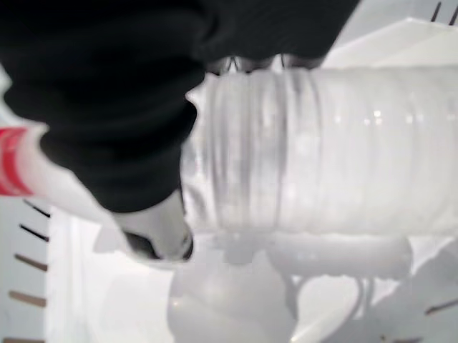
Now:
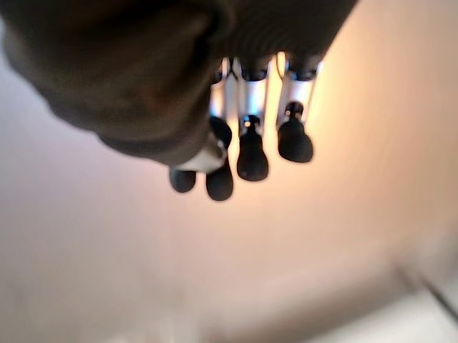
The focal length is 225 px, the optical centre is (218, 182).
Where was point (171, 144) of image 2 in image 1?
on the gripper
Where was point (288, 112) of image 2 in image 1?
moved
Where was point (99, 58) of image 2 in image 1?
on the gripper
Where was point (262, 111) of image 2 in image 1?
moved
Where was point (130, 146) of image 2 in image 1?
on the gripper
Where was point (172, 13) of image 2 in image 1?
on the gripper
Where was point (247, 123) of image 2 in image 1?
moved
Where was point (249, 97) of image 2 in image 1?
moved
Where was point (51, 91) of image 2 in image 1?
on the gripper
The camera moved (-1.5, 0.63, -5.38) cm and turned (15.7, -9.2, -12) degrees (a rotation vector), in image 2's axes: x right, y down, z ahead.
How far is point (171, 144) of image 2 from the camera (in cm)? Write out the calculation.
Same point in image 1: it moves with the camera, so can't triangulate
Depth ≈ 6.7 cm
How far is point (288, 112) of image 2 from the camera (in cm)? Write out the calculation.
Same point in image 1: it moved, so can't triangulate
Depth ≈ 12.5 cm
